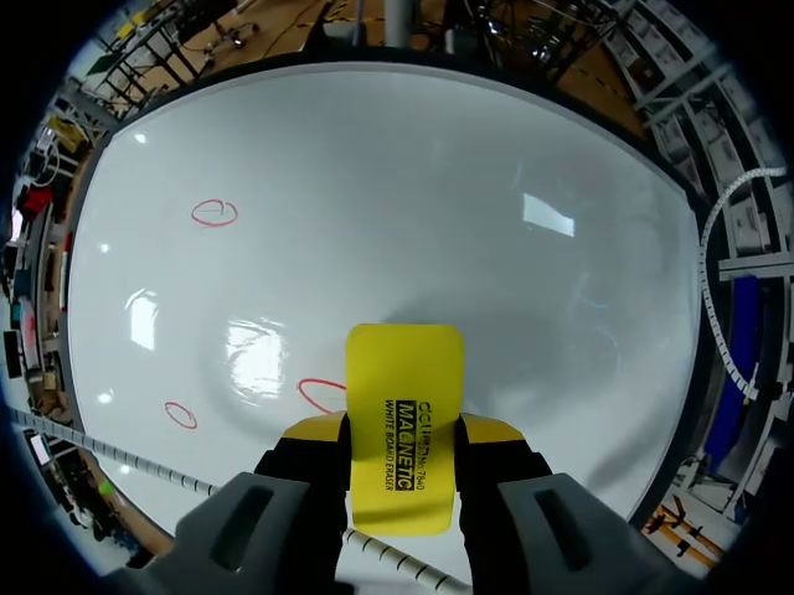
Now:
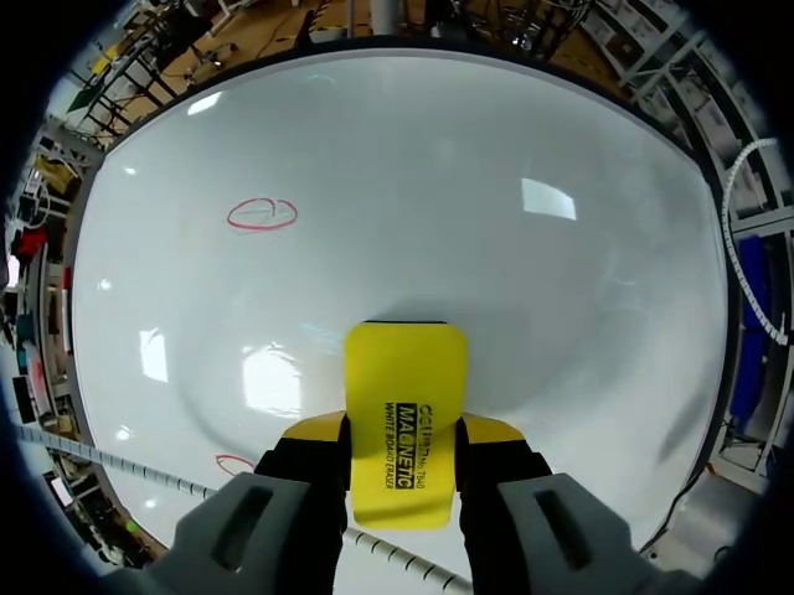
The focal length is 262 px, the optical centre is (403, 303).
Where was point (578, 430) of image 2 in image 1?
hidden
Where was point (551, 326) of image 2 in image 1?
hidden
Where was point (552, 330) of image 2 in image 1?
hidden
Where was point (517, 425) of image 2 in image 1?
hidden
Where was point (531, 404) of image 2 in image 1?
hidden
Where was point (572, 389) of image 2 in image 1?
hidden
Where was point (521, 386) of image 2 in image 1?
hidden
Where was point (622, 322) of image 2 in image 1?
[527, 342]
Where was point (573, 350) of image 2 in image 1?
hidden
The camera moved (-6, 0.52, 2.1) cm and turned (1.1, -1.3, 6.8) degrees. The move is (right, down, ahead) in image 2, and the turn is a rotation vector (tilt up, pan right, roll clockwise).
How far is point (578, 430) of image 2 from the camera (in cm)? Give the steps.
Same point in image 1: hidden, so can't triangulate
Estimated depth ~ 12.5 cm
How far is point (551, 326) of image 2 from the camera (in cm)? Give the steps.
Same point in image 1: hidden, so can't triangulate
Estimated depth ~ 12.7 cm
